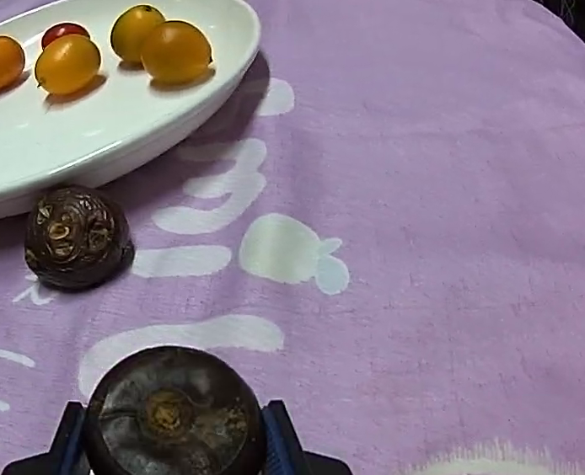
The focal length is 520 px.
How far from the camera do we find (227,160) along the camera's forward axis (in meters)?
0.23

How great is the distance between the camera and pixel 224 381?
0.11 meters

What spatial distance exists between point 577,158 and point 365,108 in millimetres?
106

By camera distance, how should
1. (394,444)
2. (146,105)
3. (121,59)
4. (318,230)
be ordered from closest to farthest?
(394,444) → (318,230) → (146,105) → (121,59)

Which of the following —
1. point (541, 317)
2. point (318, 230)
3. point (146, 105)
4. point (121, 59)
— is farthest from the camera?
point (121, 59)

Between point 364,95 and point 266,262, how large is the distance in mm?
122

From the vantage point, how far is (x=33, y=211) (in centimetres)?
17.6

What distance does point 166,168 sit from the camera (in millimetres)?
231

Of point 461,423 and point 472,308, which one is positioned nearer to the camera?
point 461,423

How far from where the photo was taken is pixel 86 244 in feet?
0.57

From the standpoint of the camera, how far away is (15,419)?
14.2cm

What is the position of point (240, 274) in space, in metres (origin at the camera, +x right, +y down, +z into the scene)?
(-0.018, 0.013, 0.177)

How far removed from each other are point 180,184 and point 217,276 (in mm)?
61

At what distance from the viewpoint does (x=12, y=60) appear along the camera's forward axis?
29.4 centimetres

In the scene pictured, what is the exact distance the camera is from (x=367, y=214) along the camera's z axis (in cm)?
19.5

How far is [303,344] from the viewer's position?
156 millimetres

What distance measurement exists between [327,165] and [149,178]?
3.11 inches

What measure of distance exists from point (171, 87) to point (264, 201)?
4.42 inches

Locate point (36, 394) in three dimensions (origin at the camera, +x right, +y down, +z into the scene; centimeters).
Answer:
(-8.3, 5.1, 14.9)

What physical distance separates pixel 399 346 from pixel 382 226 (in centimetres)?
5.2

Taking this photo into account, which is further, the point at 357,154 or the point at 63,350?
the point at 357,154

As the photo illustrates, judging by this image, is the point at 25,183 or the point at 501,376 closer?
the point at 501,376

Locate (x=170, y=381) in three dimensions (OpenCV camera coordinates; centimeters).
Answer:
(-2.6, 3.2, 10.8)
